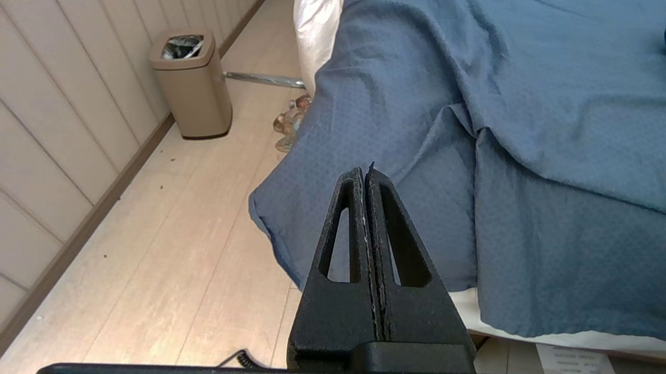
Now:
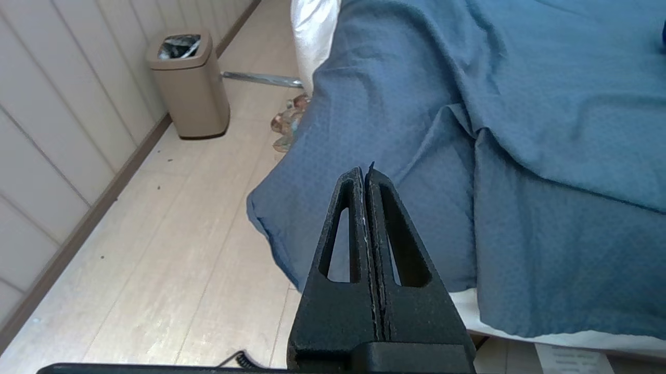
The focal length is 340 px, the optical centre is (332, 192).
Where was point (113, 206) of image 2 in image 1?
[116, 205]
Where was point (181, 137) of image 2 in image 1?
[184, 137]
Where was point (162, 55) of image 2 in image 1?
[165, 55]
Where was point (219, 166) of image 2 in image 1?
[222, 166]
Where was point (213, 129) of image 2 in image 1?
[216, 129]
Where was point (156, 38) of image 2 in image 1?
[159, 38]
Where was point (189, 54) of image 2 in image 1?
[192, 54]
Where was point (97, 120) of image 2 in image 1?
[101, 120]
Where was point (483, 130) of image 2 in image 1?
[483, 129]
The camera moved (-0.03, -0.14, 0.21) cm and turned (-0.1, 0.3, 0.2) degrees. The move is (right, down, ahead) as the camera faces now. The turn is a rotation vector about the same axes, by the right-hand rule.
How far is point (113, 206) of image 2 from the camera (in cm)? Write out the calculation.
In image 1: (116, 205)
Lens distortion: small
Without the rotation = (116, 205) rotated by (0.1, -0.3, -0.2) degrees = (114, 205)
Shift in x = 114 - 113 = 1 px, too small to triangulate
Depth ≈ 110.2 cm
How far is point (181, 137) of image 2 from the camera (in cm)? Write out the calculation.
In image 1: (184, 137)
Lens distortion: small
Without the rotation = (184, 137) rotated by (0.1, -0.3, -0.2) degrees = (182, 137)
Shift in x = 182 - 181 = 1 px, too small to triangulate
Depth ≈ 126.4 cm
